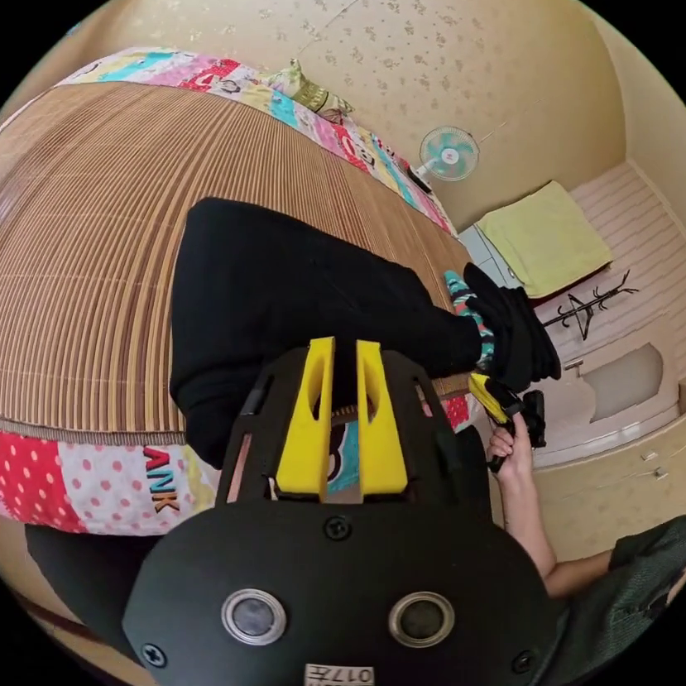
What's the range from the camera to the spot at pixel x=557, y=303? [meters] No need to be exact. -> 1.71 meters
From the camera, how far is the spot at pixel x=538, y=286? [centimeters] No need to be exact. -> 163 centimeters
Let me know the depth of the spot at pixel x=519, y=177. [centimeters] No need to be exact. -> 152 centimeters
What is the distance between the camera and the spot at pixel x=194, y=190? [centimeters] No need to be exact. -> 26 centimeters
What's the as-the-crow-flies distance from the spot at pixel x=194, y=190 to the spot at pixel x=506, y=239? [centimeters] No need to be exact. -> 252 centimeters
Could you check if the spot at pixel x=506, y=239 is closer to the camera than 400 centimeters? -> yes
